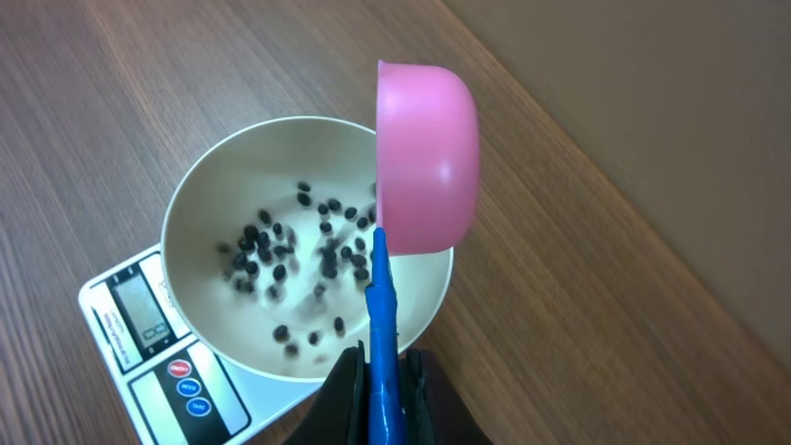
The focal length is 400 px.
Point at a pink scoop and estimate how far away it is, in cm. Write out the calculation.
Position in the image: (427, 122)
Endpoints: (377, 157), (478, 157)
Size in pixels = 478 − 377 = 101 px
Actual size ≈ 3.5 cm
Distance from the camera = focal length × actual size / size in pixels = 400 × 3.5 / 101 = 13.9 cm
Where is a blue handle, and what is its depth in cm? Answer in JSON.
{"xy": [386, 415], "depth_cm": 7.3}
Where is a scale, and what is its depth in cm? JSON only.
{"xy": [199, 401], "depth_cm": 25.9}
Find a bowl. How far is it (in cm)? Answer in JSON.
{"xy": [287, 152], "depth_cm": 27.8}
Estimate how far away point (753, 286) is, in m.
0.372
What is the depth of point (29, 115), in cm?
34.1
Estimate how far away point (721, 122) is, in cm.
33.4
